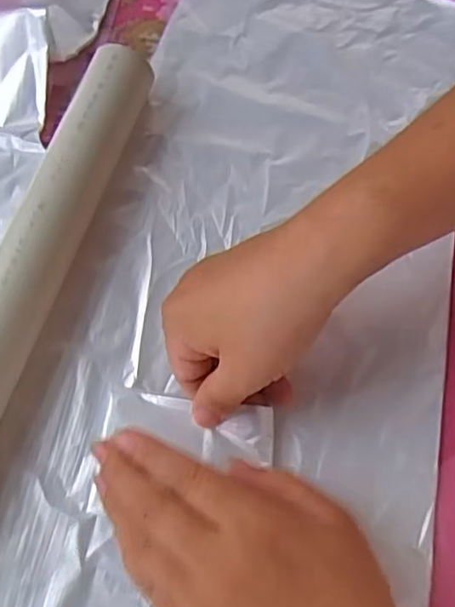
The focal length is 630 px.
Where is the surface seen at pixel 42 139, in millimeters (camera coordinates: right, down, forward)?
(-115, -102, 377)

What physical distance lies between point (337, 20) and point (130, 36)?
13.6 cm

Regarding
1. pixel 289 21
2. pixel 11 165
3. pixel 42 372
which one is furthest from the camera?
pixel 289 21

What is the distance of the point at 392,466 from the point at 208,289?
133 millimetres

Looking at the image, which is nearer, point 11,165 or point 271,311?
point 271,311

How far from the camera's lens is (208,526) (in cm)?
25.4

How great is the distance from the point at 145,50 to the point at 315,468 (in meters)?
0.282

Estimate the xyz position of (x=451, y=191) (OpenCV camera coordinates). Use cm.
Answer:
(9.1, -4.6, 26.3)

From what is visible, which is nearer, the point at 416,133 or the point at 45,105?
the point at 416,133

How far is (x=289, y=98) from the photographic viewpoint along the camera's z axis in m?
0.392

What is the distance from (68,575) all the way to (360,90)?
12.69 inches

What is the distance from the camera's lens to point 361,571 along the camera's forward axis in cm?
25.6

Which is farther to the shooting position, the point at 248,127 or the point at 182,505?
the point at 248,127

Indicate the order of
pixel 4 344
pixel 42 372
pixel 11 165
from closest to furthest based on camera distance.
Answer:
1. pixel 4 344
2. pixel 42 372
3. pixel 11 165

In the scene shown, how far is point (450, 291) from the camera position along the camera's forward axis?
349mm

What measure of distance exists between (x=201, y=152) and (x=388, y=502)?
8.72 inches

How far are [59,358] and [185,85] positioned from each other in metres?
0.189

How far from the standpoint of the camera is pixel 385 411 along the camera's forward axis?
334 mm

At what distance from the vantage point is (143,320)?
347mm

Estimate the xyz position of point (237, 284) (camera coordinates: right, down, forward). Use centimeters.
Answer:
(0.4, -0.8, 27.2)

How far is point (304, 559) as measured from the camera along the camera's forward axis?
0.811ft

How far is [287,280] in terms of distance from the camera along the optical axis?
263 millimetres

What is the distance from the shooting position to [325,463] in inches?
12.68
